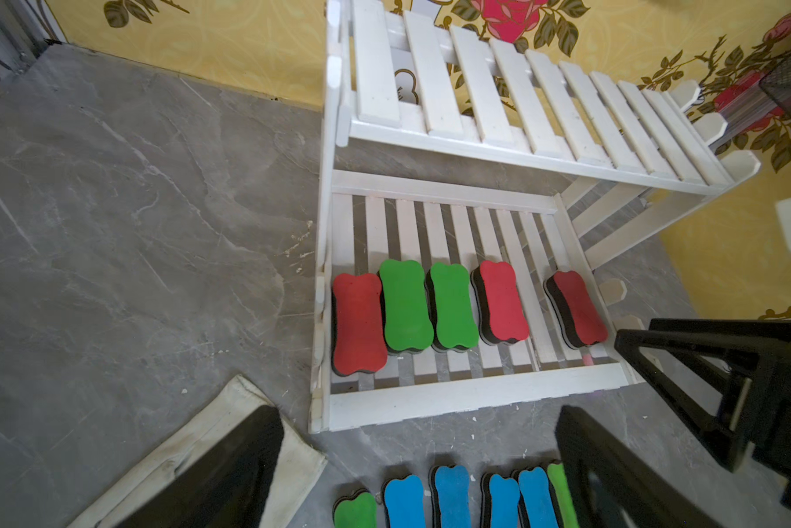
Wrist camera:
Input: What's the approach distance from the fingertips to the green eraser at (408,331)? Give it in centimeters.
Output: 11.3 centimeters
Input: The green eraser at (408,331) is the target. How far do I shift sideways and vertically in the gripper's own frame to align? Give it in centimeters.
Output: 0.5 centimeters left, then 6.0 centimeters down
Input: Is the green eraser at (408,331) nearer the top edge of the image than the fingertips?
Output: yes
